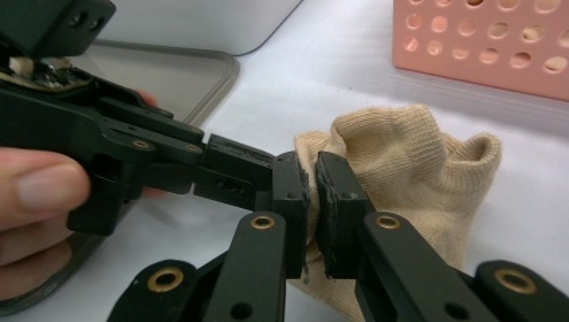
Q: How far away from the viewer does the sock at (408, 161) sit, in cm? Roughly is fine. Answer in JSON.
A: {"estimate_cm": 9}
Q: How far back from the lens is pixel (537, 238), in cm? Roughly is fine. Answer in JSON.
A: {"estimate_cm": 12}
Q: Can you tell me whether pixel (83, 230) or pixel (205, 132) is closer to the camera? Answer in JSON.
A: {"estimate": "pixel (83, 230)"}
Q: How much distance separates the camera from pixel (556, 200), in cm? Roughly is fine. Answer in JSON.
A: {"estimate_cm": 13}
